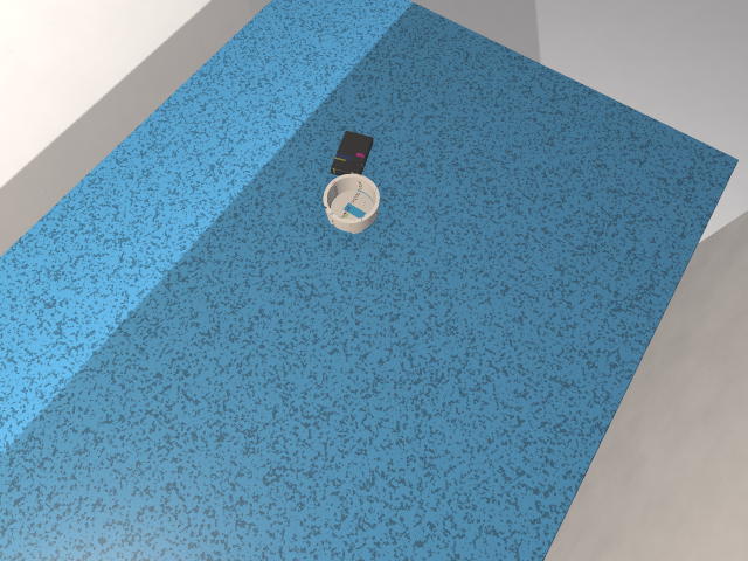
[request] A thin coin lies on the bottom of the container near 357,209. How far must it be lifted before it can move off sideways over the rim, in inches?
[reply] 1 in.
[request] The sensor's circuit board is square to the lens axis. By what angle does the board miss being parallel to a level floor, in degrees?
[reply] 21 deg.
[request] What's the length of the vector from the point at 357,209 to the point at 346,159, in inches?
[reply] 3 in.
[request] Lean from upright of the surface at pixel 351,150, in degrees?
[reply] 90 deg.
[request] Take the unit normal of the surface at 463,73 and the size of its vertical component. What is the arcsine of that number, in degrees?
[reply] 90 deg.
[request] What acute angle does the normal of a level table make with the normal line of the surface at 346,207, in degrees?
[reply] 0 deg.
